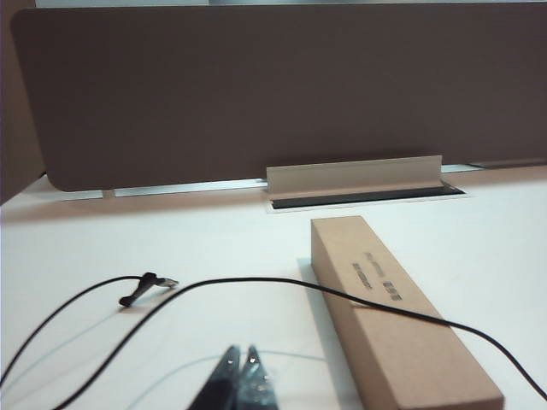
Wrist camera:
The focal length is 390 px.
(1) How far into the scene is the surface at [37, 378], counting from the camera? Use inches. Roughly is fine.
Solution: 13 inches
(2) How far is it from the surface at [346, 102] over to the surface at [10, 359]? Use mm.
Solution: 666 millimetres
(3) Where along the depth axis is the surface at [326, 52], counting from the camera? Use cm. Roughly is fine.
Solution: 74 centimetres
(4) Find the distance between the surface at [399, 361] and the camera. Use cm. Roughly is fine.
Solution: 26 centimetres
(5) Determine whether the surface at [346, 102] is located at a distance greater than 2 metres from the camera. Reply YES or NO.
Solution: NO
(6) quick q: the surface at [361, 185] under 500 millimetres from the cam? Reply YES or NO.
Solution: NO
